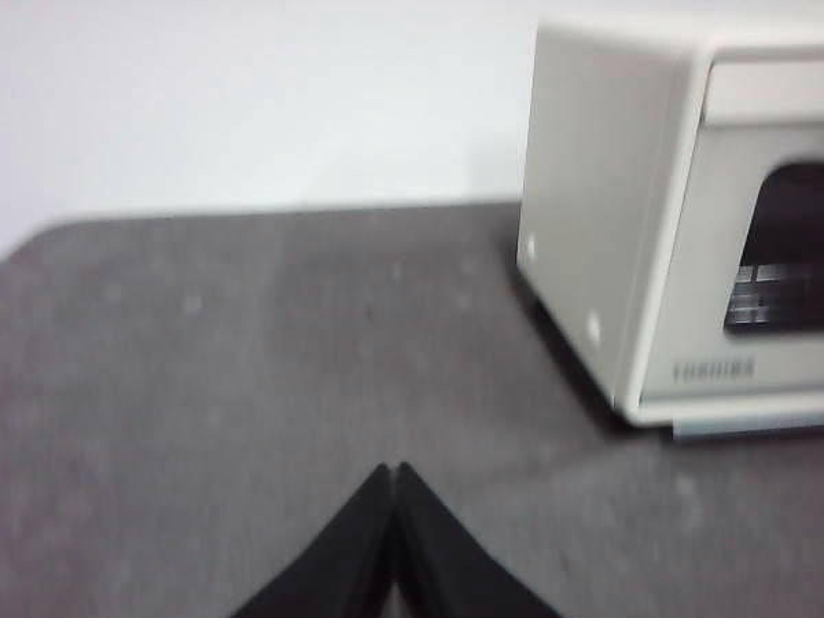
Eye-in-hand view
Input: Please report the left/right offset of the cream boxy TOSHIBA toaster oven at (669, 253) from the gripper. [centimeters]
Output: 12 to the right
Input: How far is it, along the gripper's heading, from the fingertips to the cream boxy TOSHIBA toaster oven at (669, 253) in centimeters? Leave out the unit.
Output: 16
